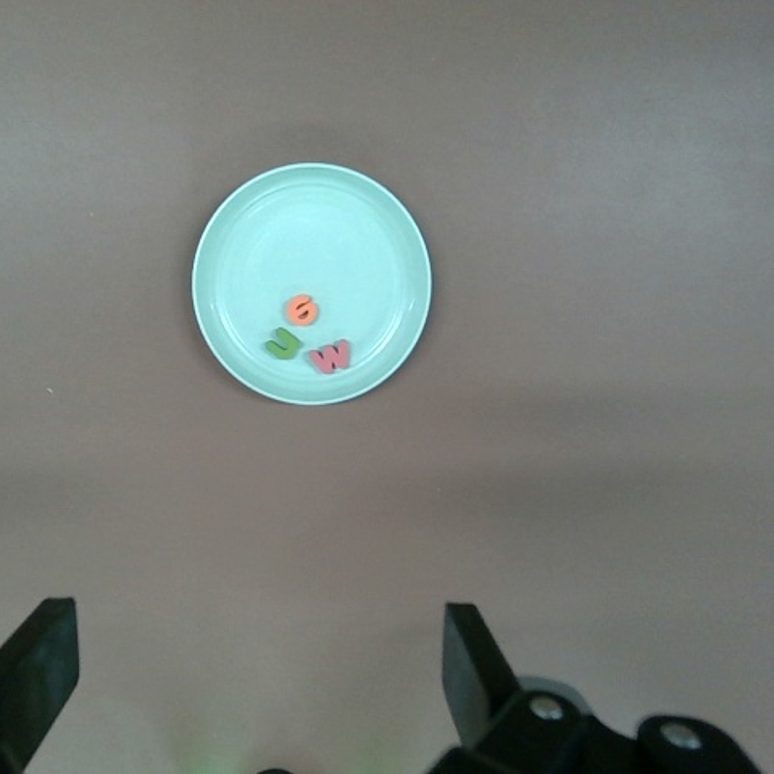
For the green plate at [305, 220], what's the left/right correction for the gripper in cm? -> right by 1.3 centimetres
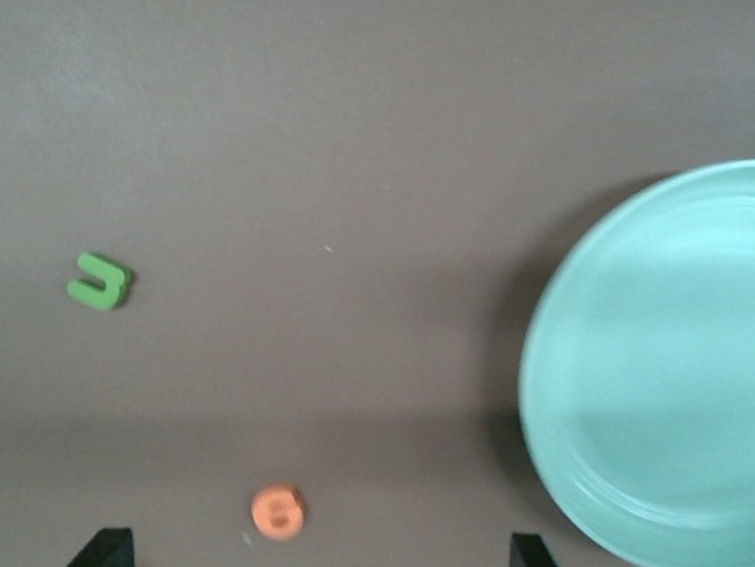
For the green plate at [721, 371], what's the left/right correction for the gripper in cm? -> right by 18.2 centimetres
